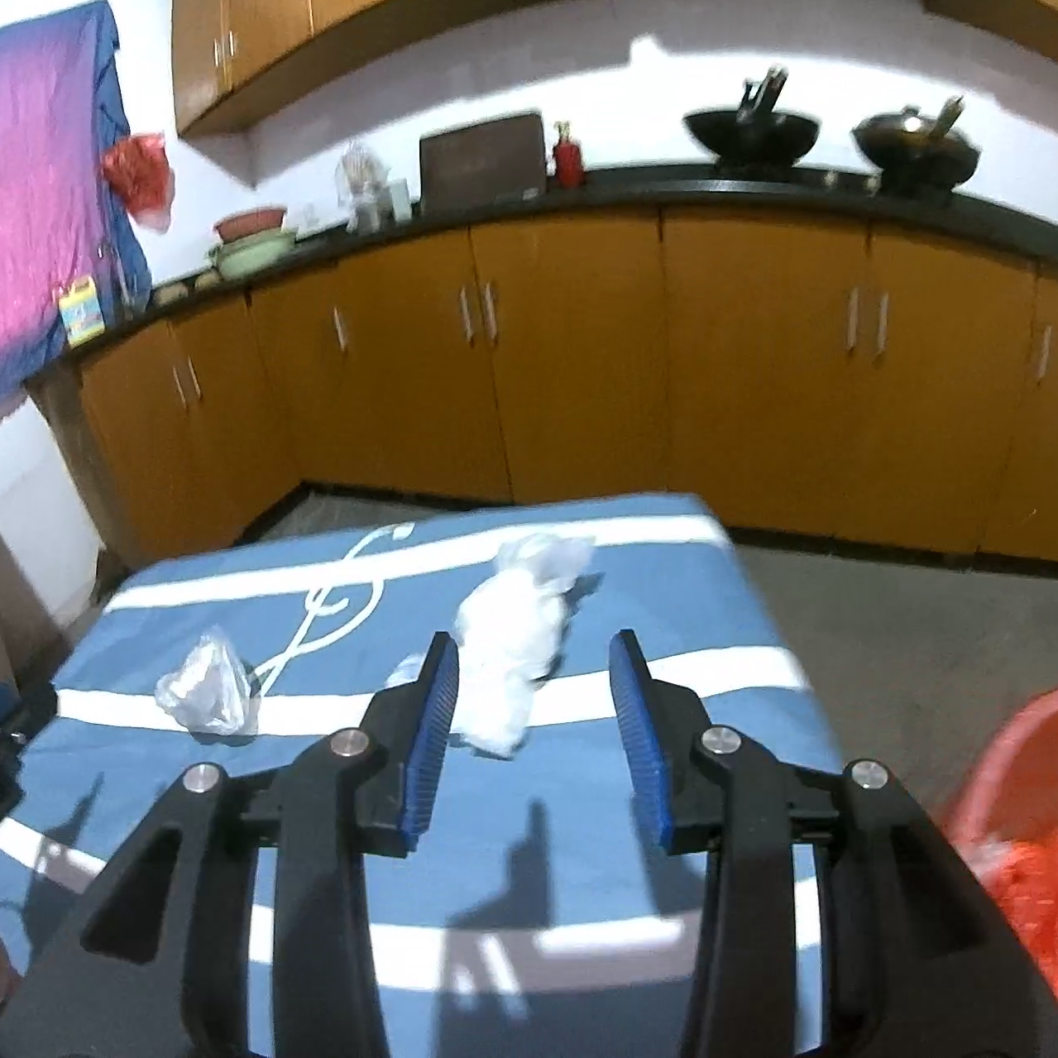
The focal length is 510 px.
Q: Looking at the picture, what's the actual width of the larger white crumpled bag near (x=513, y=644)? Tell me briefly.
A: It measures about 5.7 cm.
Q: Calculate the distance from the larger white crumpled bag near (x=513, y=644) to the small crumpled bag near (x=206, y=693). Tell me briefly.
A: Roughly 17.4 cm.
